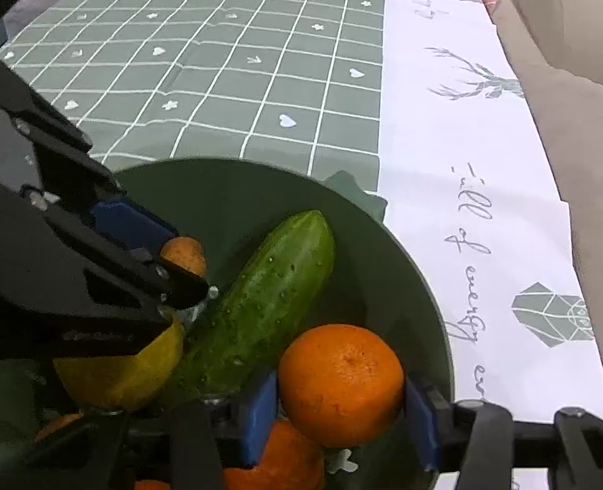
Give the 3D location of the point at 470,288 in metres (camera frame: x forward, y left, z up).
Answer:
(0.276, -0.104, -0.026)

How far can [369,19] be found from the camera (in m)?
0.51

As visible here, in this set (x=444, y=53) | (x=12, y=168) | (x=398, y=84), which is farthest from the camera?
(x=444, y=53)

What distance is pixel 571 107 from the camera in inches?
17.58

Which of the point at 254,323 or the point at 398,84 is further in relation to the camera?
the point at 398,84

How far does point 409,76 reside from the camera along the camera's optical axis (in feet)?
1.41

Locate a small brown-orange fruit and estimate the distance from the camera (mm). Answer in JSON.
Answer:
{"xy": [185, 253], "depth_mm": 209}

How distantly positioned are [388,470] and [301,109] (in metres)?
0.29

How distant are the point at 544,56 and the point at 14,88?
2.102 feet

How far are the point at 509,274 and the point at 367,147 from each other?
0.471 feet

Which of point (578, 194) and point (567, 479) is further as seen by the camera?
point (578, 194)

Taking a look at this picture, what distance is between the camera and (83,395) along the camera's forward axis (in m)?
0.17

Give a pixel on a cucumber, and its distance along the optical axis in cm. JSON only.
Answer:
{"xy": [256, 306], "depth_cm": 19.1}

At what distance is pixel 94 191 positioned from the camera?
17.6cm

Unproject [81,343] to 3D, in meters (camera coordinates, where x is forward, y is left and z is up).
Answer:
(0.114, 0.059, -0.025)

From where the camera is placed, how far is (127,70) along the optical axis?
40.3 centimetres

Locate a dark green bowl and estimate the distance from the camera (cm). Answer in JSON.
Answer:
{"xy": [238, 187], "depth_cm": 22.1}

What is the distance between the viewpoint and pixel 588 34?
535mm

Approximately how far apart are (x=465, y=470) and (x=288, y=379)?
3.01 inches

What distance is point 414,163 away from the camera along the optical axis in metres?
0.34

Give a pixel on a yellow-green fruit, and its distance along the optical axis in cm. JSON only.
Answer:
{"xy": [125, 374], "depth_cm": 17.6}
